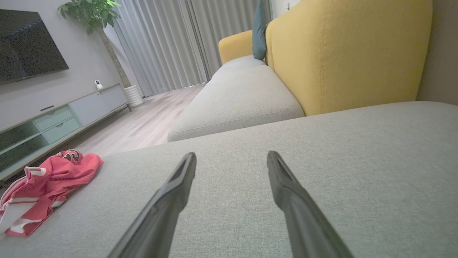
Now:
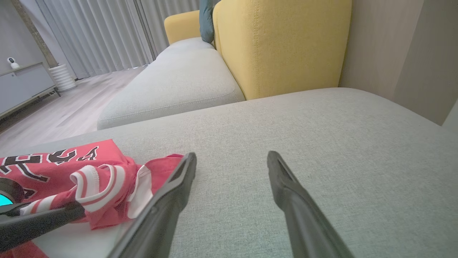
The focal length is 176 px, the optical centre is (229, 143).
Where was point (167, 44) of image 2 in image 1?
[220, 63]
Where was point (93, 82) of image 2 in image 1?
[157, 99]
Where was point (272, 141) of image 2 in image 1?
[353, 159]
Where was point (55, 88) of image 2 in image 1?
[127, 104]
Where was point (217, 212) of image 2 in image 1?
hidden
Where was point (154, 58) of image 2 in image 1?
[208, 77]
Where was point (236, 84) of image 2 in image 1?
[294, 99]
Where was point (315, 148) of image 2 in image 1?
[406, 169]
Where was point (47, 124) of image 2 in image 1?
[121, 134]
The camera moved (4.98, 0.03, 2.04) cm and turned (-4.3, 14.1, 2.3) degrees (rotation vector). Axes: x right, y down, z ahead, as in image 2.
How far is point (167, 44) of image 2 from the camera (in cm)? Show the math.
Match in image 1: (220, 63)
Lens distortion: small
Corrected for the turn = (220, 63) rotated by (4.3, -14.1, -2.3) degrees = (170, 43)
Disparity in x = 170 − 167 = 3 px, too small to triangulate
Estimated depth ≈ 330.3 cm
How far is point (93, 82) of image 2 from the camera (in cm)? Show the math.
Match in image 1: (157, 99)
Lens distortion: small
Corrected for the turn = (157, 99) rotated by (4.3, -14.1, -2.3) degrees = (94, 81)
Disparity in x = 94 − 93 = 1 px, too small to triangulate
Estimated depth ≈ 285.7 cm
